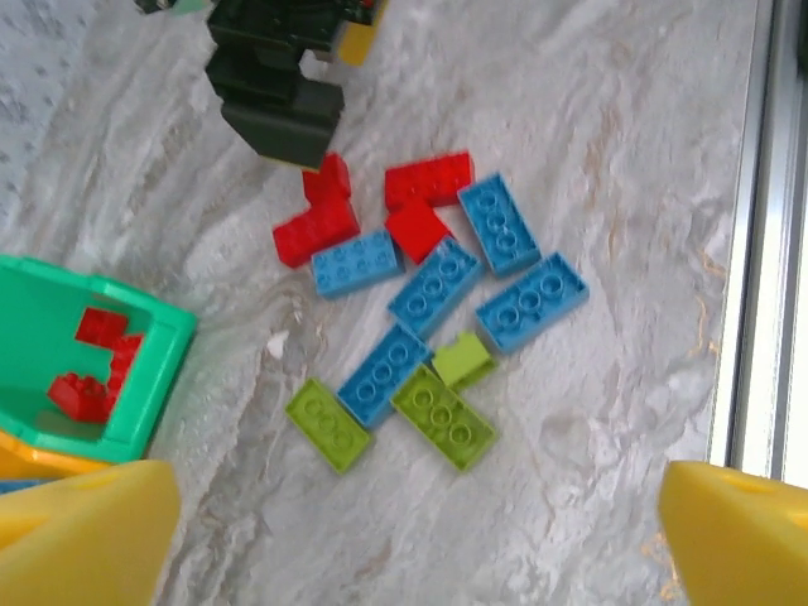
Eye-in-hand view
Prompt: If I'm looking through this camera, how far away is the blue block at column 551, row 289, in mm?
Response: 302 millimeters

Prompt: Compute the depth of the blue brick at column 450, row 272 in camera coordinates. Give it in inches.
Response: 13.0 inches

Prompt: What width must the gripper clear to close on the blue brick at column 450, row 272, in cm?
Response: 3.5 centimeters

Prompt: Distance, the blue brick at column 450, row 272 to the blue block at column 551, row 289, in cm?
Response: 6.7 centimeters

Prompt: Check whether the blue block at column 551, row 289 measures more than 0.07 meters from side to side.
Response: No

